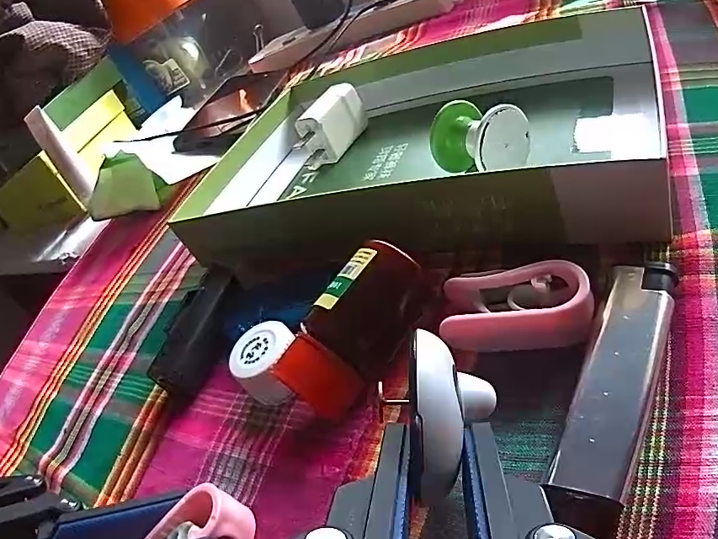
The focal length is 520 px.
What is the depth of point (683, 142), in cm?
19.7
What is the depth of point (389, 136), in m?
0.291
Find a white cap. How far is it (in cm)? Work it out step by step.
Pixel: (258, 349)
Edge pixels: (261, 322), (261, 403)
Size in pixels = 403 - 322 = 81 px
True size ~ 3.0 cm
Depth = focal length * true size / size in pixels = 520 * 3.0 / 81 = 19.3 cm
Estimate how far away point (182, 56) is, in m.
0.605
